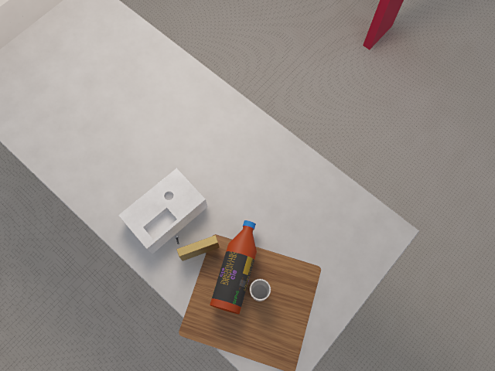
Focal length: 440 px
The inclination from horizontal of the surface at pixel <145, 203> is 0 deg.
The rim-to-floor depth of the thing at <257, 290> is 2 inches.
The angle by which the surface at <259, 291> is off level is 0 deg.
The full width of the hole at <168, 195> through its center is 1 inch.
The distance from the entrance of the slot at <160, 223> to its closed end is 1 inch.
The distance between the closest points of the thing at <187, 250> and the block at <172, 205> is 2 inches.
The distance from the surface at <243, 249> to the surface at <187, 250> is 5 inches.
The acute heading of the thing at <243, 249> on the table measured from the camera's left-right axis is 74 deg.
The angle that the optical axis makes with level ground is 70 deg.
